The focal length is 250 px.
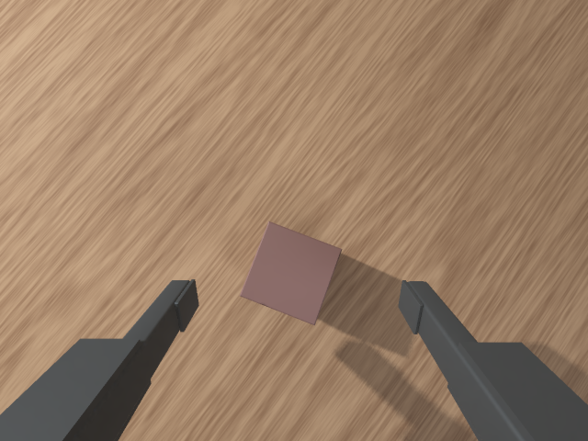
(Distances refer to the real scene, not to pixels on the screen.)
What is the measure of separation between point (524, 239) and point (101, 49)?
0.362 meters

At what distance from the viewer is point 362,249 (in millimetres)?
189

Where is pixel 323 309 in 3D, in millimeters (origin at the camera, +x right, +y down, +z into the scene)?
(22, 65, 184)

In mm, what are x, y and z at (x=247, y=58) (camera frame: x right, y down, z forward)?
(-37, -131, 204)

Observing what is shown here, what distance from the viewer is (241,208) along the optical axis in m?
0.192

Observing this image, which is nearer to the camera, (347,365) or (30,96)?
(347,365)

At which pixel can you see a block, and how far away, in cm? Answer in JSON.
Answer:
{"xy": [291, 273], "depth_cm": 14.2}

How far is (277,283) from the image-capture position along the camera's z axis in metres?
0.142

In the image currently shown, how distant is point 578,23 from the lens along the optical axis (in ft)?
0.680

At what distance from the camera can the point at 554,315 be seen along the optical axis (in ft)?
0.602

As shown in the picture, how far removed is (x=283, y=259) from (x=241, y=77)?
0.153m

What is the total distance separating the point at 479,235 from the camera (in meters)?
0.190

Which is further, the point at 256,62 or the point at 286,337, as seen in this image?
the point at 256,62

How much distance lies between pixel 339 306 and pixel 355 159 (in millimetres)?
111

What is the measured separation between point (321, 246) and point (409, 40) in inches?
7.46

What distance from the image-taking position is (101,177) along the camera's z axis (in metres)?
0.194

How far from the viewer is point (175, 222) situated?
191mm
